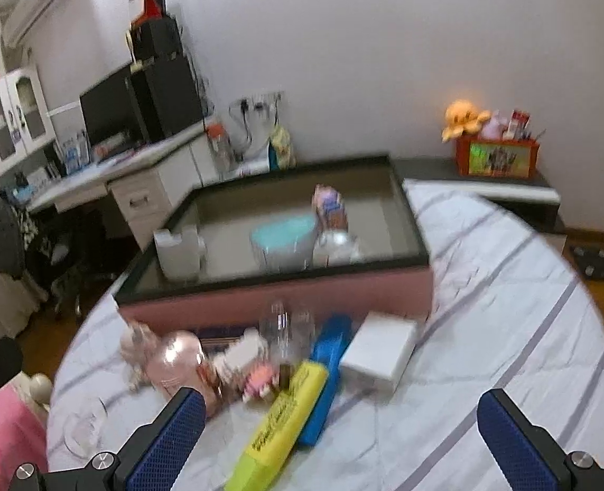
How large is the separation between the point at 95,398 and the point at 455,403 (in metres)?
0.306

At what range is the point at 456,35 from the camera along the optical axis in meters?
1.026

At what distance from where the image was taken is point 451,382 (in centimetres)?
18.5

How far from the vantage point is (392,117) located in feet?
4.328

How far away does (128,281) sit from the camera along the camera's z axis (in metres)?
0.294

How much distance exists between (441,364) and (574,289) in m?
0.161

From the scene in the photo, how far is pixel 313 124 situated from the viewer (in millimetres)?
1445

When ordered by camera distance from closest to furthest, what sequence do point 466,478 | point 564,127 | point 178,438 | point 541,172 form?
1. point 178,438
2. point 466,478
3. point 564,127
4. point 541,172

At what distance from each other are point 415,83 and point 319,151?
0.544m

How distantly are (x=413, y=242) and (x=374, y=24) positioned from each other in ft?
4.124

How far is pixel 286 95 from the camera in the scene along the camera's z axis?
54.91 inches

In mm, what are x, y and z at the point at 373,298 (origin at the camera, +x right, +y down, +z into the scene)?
(54, 40, 240)

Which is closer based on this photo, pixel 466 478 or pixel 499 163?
pixel 466 478

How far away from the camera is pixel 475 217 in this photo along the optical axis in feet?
1.112

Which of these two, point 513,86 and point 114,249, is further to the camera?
point 114,249

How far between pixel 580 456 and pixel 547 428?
5.24 inches

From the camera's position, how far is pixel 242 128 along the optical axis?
60.28 inches

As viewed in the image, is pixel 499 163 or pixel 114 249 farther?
pixel 114 249

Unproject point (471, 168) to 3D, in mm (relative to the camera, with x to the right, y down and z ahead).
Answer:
(645, -323, 1129)

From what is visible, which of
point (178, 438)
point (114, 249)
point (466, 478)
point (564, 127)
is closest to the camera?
point (178, 438)

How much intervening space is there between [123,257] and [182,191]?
1.118 meters

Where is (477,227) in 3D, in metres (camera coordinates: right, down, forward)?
(0.191, -0.026, 0.322)

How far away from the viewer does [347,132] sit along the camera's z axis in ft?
4.650
